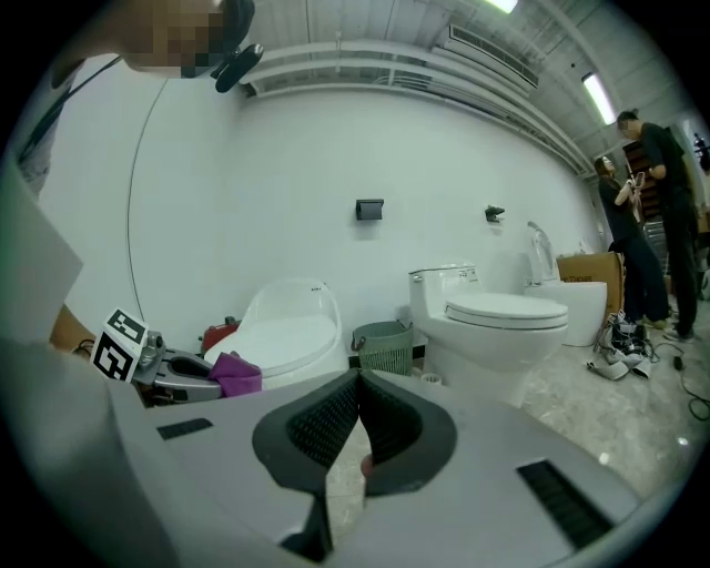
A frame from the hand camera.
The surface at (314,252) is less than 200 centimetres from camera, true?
Yes

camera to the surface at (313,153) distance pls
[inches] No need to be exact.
Close to 43 inches.

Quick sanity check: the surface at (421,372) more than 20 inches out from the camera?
Yes

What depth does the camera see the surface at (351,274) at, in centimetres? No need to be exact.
Estimated at 110 centimetres.

